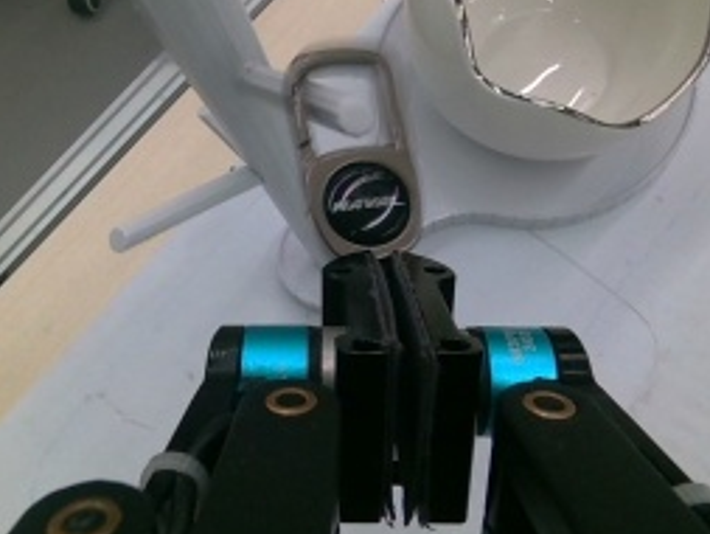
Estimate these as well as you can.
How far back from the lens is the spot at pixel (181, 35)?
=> 5.1 inches
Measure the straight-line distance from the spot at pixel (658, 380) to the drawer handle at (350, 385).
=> I can't find the drawer handle in this picture.
